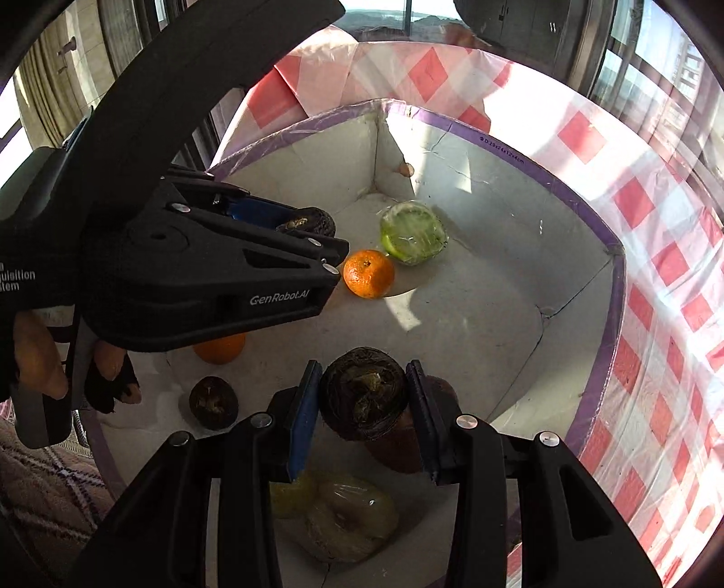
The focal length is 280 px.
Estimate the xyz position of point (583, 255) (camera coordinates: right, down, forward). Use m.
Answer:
(0.168, -0.035, 0.162)

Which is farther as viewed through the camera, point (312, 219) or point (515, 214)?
point (515, 214)

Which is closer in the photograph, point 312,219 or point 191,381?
point 312,219

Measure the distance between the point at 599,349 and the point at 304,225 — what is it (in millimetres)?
182

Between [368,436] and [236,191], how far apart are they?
0.142 m

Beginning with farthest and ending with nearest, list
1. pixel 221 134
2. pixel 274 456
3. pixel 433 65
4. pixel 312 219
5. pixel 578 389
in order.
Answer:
pixel 221 134 → pixel 433 65 → pixel 312 219 → pixel 578 389 → pixel 274 456

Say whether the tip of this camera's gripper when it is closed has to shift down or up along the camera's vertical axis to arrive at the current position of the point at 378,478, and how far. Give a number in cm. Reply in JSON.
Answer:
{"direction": "down", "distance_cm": 9.1}

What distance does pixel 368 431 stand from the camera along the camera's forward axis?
10.1 cm

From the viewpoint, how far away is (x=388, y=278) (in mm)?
222

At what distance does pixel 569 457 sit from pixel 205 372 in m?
0.249

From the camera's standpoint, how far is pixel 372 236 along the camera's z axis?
274 millimetres

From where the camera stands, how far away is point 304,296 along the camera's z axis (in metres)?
0.089

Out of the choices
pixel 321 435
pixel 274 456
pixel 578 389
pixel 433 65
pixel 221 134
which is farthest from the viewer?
pixel 221 134

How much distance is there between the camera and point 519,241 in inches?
8.41

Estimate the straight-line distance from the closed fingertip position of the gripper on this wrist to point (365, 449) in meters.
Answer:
0.089

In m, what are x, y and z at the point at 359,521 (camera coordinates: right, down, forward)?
(-0.002, 0.134, 0.131)

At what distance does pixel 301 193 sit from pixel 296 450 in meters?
0.218

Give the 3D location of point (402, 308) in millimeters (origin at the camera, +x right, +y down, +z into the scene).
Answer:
(33, 6, 237)

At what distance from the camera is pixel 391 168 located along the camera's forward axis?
0.268 metres

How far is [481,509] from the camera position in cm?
4.4

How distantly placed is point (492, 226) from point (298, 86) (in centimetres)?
20.3

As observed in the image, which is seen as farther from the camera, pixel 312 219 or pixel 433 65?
pixel 433 65

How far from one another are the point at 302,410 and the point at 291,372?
0.134 meters

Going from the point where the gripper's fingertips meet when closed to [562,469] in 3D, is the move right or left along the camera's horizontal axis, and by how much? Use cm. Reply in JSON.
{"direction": "right", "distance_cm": 5.4}

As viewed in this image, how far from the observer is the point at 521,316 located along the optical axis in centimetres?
23.0

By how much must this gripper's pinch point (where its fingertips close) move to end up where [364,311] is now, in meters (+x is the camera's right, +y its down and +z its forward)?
(0.000, -0.027, 0.107)

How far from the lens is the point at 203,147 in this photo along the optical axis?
88.5 cm
